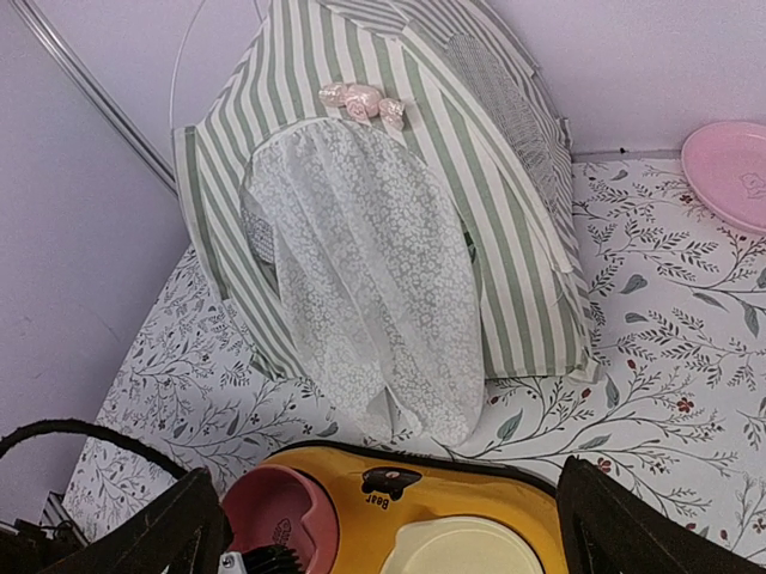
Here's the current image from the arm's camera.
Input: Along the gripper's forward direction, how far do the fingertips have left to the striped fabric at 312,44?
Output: Around 22.9cm to go.
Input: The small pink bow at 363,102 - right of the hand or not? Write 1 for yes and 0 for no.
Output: 0
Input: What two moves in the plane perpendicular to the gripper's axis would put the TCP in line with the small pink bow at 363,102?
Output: Move 1.3cm to the left and 8.9cm up.
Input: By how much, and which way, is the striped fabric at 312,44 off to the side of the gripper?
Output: It's 5.0cm to the left.
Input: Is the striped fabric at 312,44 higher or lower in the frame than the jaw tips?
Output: The striped fabric at 312,44 is higher in the frame.
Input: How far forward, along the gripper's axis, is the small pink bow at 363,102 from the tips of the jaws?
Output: That'd be 18.5cm.
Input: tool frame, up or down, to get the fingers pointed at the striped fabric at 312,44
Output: Move up.
